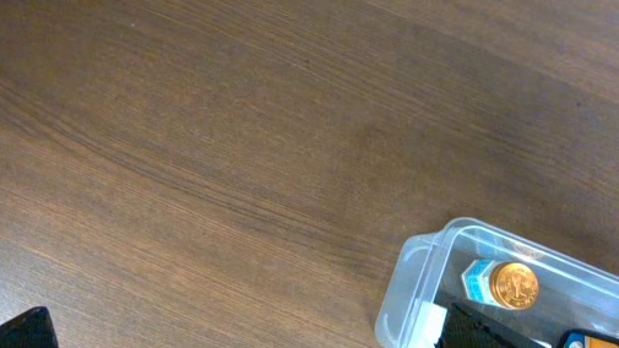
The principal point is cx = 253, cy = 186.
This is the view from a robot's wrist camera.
Query: Output the position of the gold-lidded jar relative to the camera: x, y, z in m, axes x right, y down, z forward.
Result: (0.225, 0.084, 0.339)
